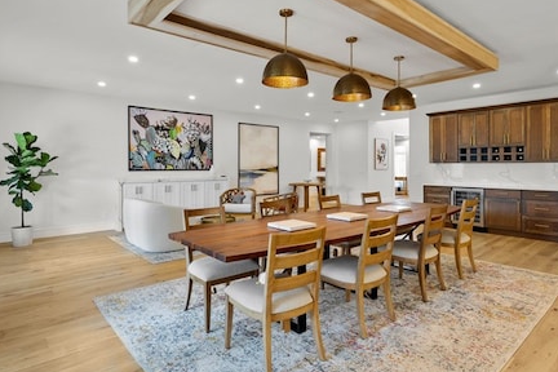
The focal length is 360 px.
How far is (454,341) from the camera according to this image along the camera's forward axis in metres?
2.55

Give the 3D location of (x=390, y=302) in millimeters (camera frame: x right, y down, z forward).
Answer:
(864, 889, 2841)

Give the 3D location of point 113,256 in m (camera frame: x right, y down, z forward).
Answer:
(-2.16, 0.90, 4.85)

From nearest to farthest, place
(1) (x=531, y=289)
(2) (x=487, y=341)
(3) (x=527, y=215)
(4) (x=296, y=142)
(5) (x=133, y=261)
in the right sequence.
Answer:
(2) (x=487, y=341) < (1) (x=531, y=289) < (5) (x=133, y=261) < (3) (x=527, y=215) < (4) (x=296, y=142)

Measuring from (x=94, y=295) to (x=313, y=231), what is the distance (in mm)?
2454

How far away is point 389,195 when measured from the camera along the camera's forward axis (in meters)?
10.5

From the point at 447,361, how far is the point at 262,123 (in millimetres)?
7376

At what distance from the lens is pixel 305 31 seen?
3.31 meters

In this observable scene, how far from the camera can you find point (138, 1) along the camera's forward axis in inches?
99.6

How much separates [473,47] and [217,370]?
3.66 meters

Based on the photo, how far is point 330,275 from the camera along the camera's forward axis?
2795 millimetres

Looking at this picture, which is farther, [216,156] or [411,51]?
[216,156]

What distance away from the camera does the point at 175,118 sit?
7.37 m

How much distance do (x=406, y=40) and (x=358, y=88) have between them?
32.3 inches

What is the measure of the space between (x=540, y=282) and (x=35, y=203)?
7.03 meters

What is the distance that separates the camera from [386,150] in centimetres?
1056

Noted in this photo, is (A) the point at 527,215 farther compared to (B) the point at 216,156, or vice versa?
(B) the point at 216,156

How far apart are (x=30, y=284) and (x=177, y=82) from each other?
10.5ft

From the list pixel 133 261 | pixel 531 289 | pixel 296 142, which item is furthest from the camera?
pixel 296 142

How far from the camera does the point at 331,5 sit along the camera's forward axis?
8.99 ft

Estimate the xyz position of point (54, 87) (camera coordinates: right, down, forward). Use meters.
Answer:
(-3.69, -1.65, 5.92)

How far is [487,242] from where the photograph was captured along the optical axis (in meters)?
5.49

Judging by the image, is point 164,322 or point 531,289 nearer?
point 164,322
